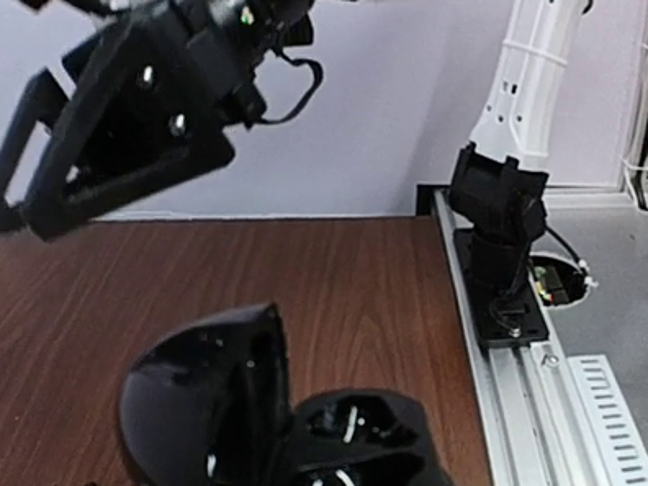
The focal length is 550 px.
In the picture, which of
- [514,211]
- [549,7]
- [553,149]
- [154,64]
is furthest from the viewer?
[553,149]

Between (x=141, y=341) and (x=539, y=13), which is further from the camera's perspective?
(x=141, y=341)

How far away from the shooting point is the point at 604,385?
0.434 meters

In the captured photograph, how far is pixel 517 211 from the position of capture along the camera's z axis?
46.2cm

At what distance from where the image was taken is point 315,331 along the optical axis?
0.538 meters

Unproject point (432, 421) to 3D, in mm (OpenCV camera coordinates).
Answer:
(88, 147, 431)

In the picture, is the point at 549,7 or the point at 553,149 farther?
the point at 553,149

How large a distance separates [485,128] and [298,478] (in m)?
0.442

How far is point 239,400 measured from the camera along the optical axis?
0.259 ft

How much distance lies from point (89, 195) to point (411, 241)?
0.515 m

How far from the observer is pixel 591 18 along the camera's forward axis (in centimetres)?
60.0

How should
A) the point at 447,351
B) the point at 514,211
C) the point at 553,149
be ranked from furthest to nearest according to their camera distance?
1. the point at 553,149
2. the point at 447,351
3. the point at 514,211

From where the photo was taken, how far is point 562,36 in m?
0.411

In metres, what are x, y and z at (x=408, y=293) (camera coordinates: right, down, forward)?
(0.089, 0.054, 0.575)

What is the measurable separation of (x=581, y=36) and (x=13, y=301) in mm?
773

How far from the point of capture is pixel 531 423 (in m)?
0.415

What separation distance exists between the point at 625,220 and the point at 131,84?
668 millimetres

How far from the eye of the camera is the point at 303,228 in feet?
2.289

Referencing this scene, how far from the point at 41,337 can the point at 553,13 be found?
1.916 ft

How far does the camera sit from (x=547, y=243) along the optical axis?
62.6cm

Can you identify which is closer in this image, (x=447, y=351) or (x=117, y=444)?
(x=117, y=444)

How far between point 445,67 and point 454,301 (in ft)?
0.987

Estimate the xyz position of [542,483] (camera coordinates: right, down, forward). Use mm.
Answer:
(160, 183, 364)
